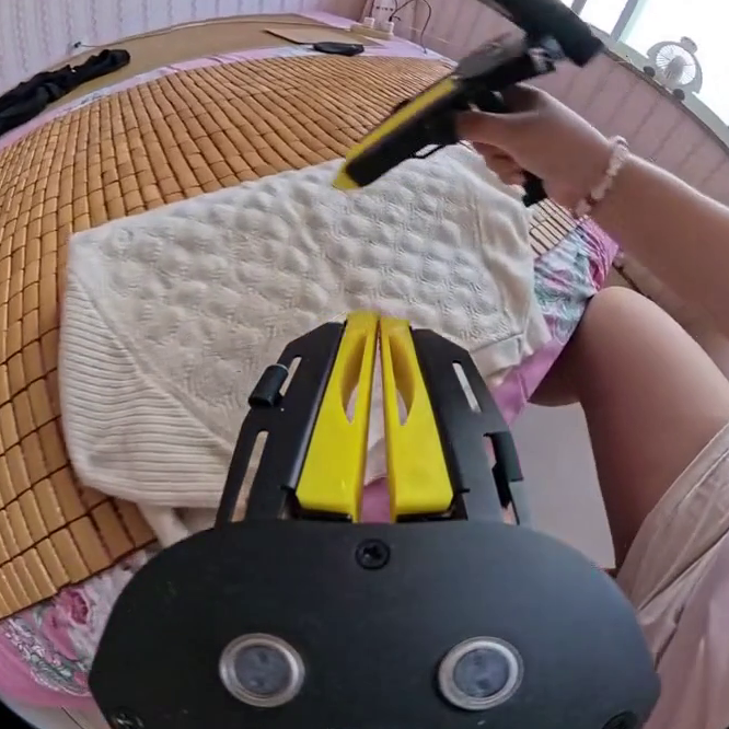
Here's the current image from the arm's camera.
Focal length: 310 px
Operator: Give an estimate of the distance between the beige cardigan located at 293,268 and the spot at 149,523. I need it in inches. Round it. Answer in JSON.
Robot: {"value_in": 9}
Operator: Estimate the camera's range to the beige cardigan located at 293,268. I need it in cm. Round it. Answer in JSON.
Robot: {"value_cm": 26}
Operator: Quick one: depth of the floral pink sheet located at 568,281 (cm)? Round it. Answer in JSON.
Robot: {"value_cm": 37}
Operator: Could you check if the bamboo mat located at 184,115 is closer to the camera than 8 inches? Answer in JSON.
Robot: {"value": false}
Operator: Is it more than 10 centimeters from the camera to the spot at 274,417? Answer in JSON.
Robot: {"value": false}
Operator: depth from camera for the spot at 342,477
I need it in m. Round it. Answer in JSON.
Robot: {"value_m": 0.07}
